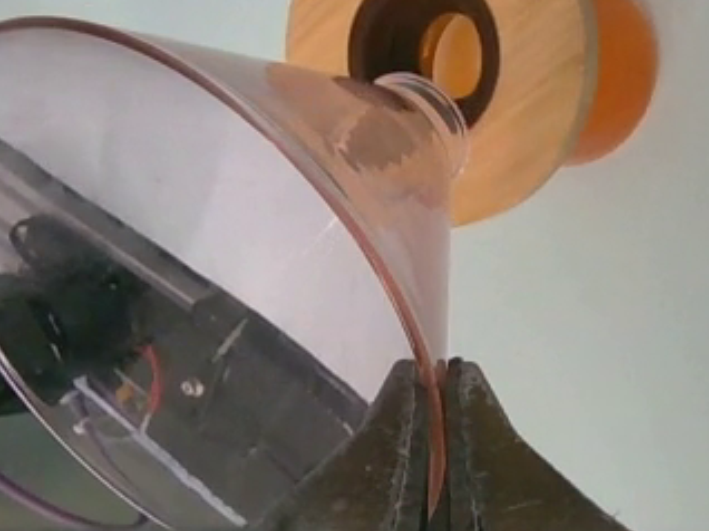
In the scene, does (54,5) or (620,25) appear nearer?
(620,25)

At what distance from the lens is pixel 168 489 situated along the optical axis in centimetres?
19.4

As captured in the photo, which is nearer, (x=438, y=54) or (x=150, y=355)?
(x=150, y=355)

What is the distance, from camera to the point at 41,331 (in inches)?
7.80

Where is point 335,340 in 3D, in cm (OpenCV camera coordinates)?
(-0.4, 1.6, 19.0)

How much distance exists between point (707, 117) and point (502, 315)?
0.488ft

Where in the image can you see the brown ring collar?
(438,41)

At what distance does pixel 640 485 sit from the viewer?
0.43 m

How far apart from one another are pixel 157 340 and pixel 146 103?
0.06 meters

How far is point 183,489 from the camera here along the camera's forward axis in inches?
7.59

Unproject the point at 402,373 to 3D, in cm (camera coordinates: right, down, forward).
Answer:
(0.8, 1.7, 13.4)

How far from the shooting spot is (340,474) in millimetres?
95

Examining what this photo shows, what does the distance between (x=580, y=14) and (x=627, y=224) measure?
0.17m

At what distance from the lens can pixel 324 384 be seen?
18.9 cm

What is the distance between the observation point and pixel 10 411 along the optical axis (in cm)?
53.8

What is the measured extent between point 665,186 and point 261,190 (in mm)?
266

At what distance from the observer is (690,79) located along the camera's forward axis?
1.250 feet

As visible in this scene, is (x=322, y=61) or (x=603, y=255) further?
(x=603, y=255)
